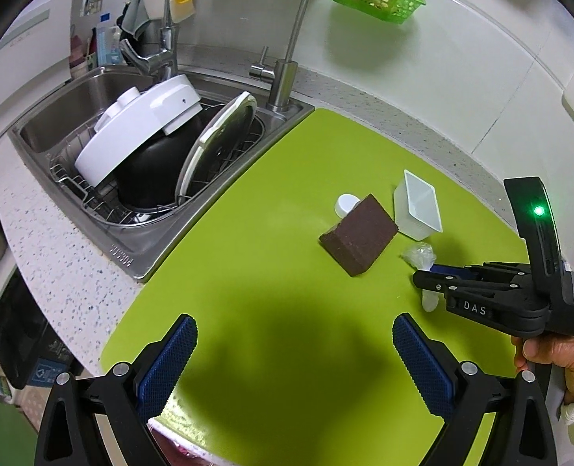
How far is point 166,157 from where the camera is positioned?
0.878ft

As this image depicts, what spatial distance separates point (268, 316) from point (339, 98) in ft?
1.376

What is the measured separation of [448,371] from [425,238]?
9.92 inches

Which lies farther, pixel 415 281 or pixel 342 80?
pixel 342 80

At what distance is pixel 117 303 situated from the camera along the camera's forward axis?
160mm

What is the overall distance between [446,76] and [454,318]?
39.2 cm

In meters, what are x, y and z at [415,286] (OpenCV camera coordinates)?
(0.137, 0.056, 0.228)

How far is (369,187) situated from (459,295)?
196 millimetres

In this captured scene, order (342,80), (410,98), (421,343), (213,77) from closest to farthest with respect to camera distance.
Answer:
(421,343)
(410,98)
(342,80)
(213,77)

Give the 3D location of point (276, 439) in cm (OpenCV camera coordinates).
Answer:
(-0.9, 14.8, 12.7)

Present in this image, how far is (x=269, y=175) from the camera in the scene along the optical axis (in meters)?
0.274

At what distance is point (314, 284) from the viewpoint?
20.7cm

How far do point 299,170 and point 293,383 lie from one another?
9.11 inches

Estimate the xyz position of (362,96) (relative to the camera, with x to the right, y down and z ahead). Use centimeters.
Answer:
(13.9, -26.0, 39.0)

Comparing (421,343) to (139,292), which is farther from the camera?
(139,292)

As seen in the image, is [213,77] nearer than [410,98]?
No

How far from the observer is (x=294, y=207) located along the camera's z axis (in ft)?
0.831

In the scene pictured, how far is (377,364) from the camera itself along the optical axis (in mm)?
174

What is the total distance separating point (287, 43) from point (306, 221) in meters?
0.396

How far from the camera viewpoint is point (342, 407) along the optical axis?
0.488ft

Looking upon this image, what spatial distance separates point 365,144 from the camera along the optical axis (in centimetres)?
36.5

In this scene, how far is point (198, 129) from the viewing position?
0.294m

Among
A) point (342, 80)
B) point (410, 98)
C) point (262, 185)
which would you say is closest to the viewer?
point (262, 185)
